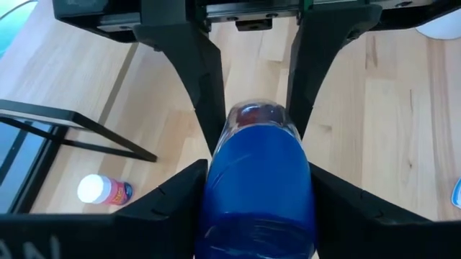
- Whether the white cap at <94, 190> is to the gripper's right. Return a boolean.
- false
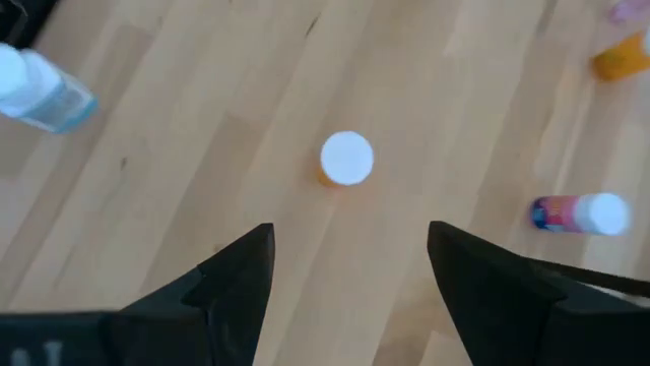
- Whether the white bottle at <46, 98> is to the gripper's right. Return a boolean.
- false
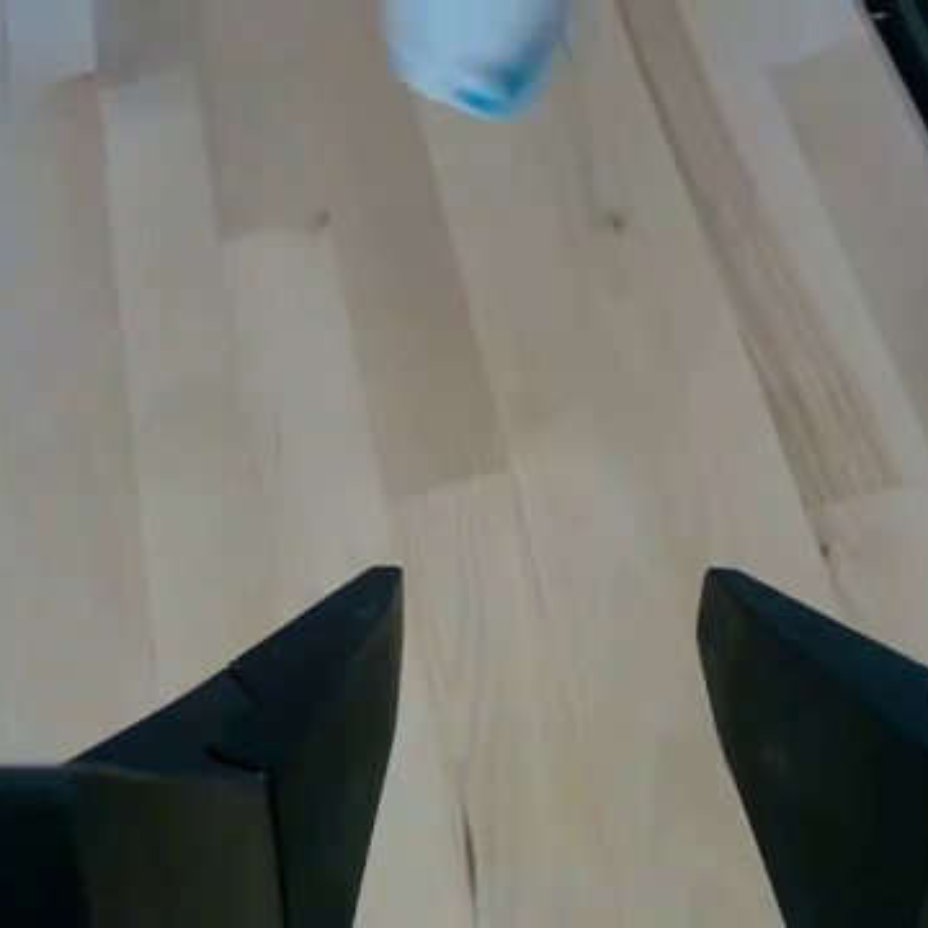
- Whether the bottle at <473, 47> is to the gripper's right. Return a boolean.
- false
